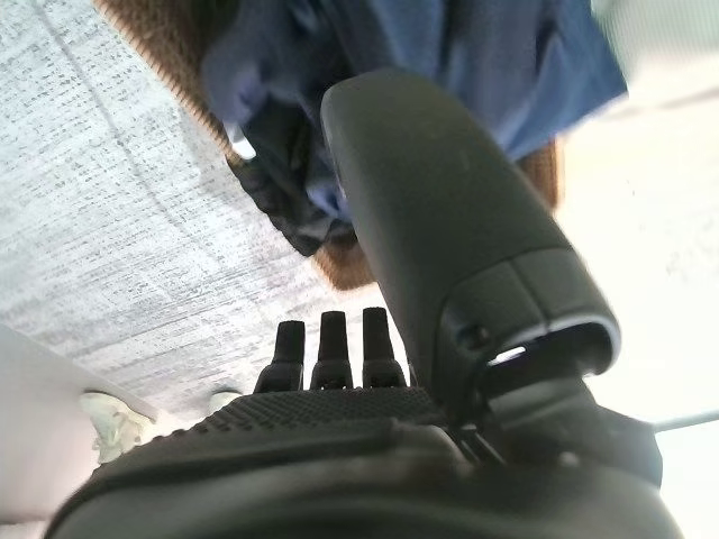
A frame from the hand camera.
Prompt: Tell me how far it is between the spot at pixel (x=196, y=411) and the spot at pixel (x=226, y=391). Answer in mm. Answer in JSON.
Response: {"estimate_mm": 152}

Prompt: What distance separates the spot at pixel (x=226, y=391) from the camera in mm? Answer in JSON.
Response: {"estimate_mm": 1019}

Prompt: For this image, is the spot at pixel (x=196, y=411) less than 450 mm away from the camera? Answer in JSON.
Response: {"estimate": false}

